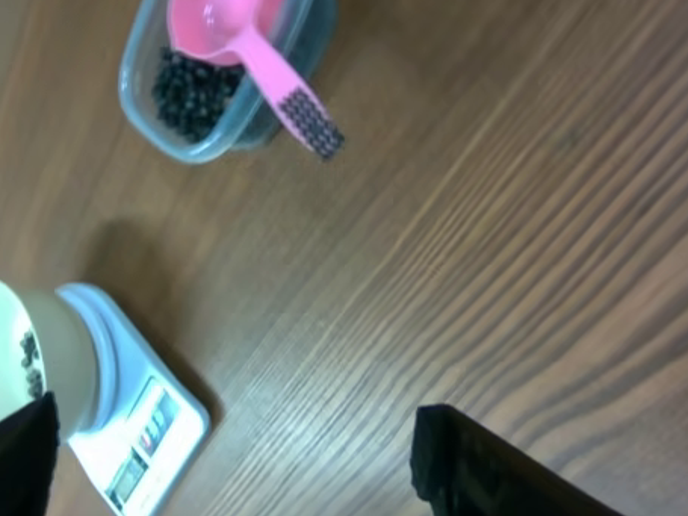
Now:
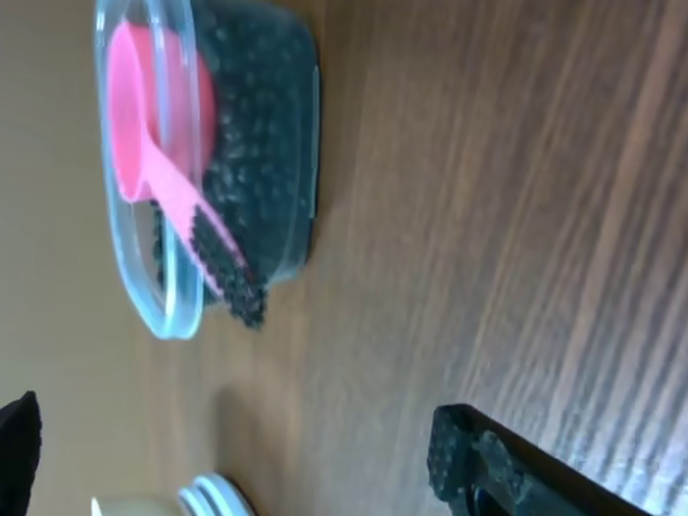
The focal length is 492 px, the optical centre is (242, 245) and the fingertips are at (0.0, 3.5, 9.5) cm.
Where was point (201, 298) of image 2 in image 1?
[235, 142]
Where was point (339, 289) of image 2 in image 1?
[287, 166]
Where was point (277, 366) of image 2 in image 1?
[200, 208]
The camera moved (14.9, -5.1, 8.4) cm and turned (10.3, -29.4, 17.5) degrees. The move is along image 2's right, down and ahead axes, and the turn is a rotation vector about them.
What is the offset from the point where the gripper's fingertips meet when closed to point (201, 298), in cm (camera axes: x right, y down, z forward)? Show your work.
In image 1: (235, 142)
Lens distortion: small
Without the rotation = (235, 142) rotated by (-10.3, 29.4, -17.5) degrees = (481, 192)
Parallax in x = 481 - 201 = 280 px
Pixels from centre = 481 - 242 = 239 px
Depth = (focal length * move right - pixels from centre * move ahead) / parallax = (492 * 14.9 - 239 * 8.4) / 280 = (7330.8 - 2007.6) / 280 = 5323.2 / 280 = 19.0 cm
Right of the camera = (x - centre x) * depth / focal length = (201 - 242) * 19.0 / 492 = -1.6 cm
Down from the camera = (y - centre y) * depth / focal length = (298 - 245) * 19.0 / 492 = 2.0 cm
Offset = (right, down, depth) - fingertips = (-1.6, 2.0, 19.0) - (0.0, 3.5, 9.5) = (-1.6, -1.5, 9.5) cm
Between the fingers? no
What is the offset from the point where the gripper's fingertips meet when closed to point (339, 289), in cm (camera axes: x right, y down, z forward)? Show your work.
In image 1: (287, 166)
Lens distortion: small
Without the rotation = (287, 166) rotated by (-10.3, 29.4, -17.5) degrees = (555, 194)
Parallax in x = 555 - 339 = 216 px
Pixels from centre = 555 - 242 = 313 px
Depth = (focal length * move right - pixels from centre * move ahead) / parallax = (492 * 14.9 - 313 * 8.4) / 216 = (7330.8 - 2629.2) / 216 = 4701.6 / 216 = 21.8 cm
Right of the camera = (x - centre x) * depth / focal length = (339 - 242) * 21.8 / 492 = 4.3 cm
Down from the camera = (y - centre y) * depth / focal length = (289 - 245) * 21.8 / 492 = 1.9 cm
Offset = (right, down, depth) - fingertips = (4.3, 1.9, 21.8) - (0.0, 3.5, 9.5) = (4.3, -1.6, 12.3) cm
Between the fingers? no
